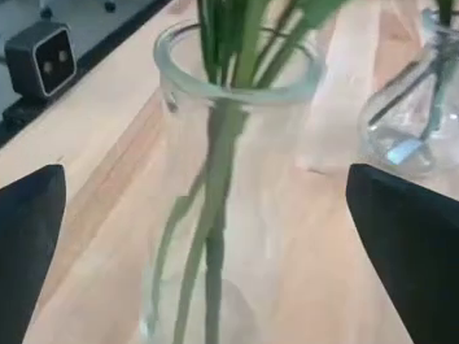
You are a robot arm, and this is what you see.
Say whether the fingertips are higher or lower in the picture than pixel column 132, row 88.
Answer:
lower
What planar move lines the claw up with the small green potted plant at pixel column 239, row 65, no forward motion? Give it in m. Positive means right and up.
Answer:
(0.005, 0.029)
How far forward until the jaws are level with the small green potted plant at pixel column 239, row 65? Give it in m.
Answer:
0.014
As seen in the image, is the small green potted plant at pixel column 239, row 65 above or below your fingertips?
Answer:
above
